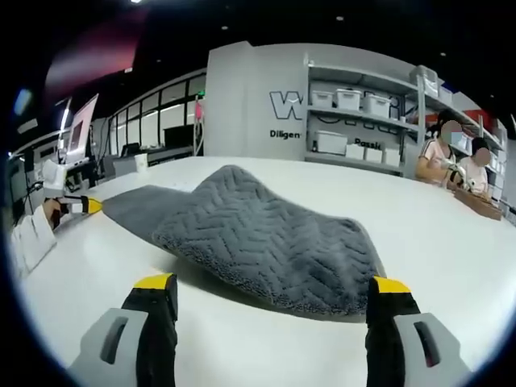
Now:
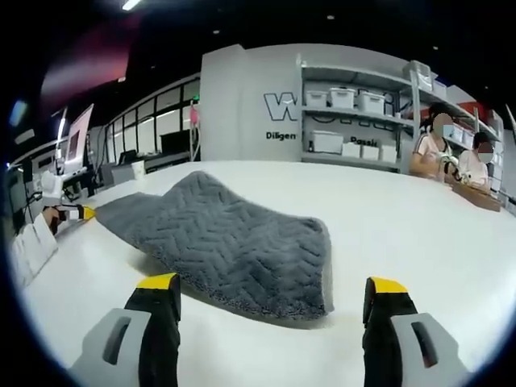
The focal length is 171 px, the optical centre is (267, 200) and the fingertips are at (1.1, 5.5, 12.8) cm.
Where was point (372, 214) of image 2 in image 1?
[378, 216]
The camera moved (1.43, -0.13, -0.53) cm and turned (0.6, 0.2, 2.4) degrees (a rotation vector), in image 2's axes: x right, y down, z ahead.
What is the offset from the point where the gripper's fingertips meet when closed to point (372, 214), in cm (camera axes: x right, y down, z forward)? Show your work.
In image 1: (378, 216)
Lens distortion: too large to triangulate
Depth ≈ 29.8 cm
Right of the camera ≈ 21.0 cm
Down from the camera ≈ 2.7 cm
From the fingertips = (right, down, depth) - fingertips = (21.0, 2.7, 29.8) - (1.1, 5.5, 12.8) = (19.9, -2.8, 17.0) cm
Between the fingers? no
